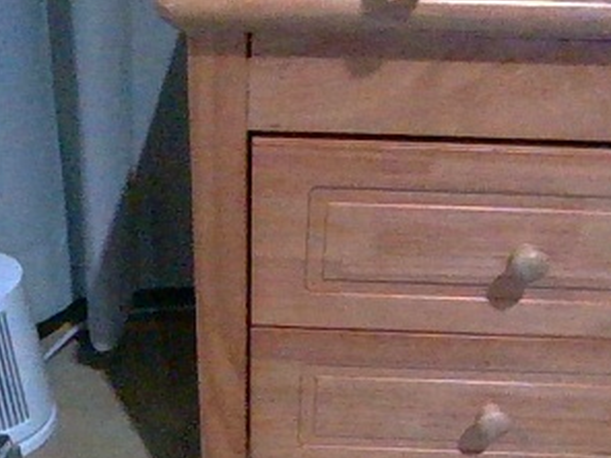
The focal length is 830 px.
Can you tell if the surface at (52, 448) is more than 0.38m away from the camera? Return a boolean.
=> True
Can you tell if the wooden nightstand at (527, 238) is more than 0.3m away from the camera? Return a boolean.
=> True
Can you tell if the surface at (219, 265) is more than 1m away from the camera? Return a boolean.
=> False
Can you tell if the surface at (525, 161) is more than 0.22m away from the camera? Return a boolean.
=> True
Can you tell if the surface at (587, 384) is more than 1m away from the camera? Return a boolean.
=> False
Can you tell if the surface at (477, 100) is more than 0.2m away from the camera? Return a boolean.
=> True
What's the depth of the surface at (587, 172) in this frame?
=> 0.54m.
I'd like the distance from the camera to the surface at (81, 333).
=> 1.01m.
